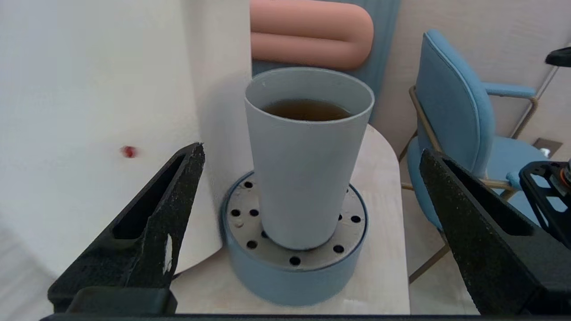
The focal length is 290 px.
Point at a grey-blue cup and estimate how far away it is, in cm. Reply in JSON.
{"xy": [304, 150], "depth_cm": 17.1}
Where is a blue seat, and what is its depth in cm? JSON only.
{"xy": [451, 94], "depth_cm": 65.6}
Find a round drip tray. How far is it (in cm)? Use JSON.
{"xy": [294, 277], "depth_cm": 23.3}
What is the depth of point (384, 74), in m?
1.083
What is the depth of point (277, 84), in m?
0.208
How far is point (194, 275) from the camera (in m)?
0.263
